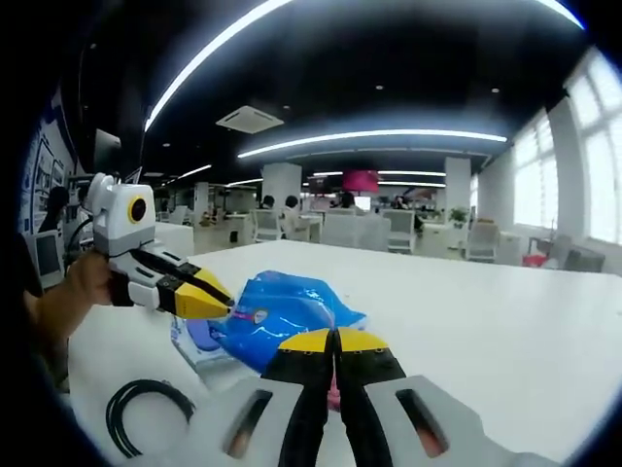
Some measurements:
**Question:** quick check: the surface at (463, 274) or the surface at (369, 172) closer to cam?
Options: the surface at (369, 172) | the surface at (463, 274)
**Answer:** the surface at (463, 274)

**Question:** The surface at (268, 89) vs the surface at (445, 313), which is nearer the lens?
Options: the surface at (445, 313) | the surface at (268, 89)
**Answer:** the surface at (445, 313)

**Question:** Quick one: depth of the surface at (260, 169)?
Options: 15 feet | 10 feet
**Answer:** 15 feet

**Question:** Tell me the distance between the surface at (295, 117) and the surface at (369, 172).
Options: 2 feet | 9 feet | 3 feet | 5 feet
**Answer:** 5 feet

**Question:** Depth to the surface at (295, 117), please.
Options: 37 feet | 19 feet | 10 feet | 69 feet
**Answer:** 10 feet

